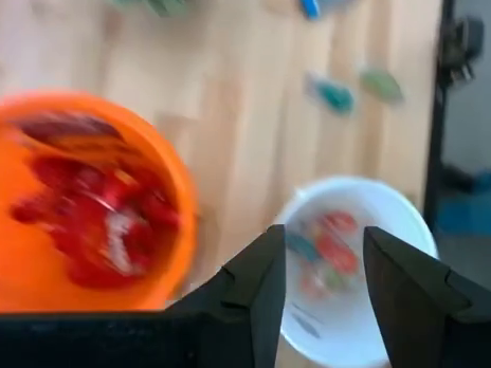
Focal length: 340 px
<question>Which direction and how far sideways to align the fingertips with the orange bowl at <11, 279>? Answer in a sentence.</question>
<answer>Laterally, the orange bowl at <11, 279> lies away from the gripper tips by 0.219m left.</answer>
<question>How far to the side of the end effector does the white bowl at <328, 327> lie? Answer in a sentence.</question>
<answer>In the left-right direction, the white bowl at <328, 327> is displaced from the claw by 0.020m right.</answer>
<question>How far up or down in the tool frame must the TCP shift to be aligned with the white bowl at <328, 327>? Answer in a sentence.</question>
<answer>In the gripper's frame, the vertical correction needed to align with the white bowl at <328, 327> is 0.179m down.</answer>
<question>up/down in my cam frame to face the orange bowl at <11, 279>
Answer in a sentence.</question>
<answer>In the gripper's camera frame, the direction toward the orange bowl at <11, 279> is down.</answer>
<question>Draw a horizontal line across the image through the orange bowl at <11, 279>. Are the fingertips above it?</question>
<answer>Yes.</answer>
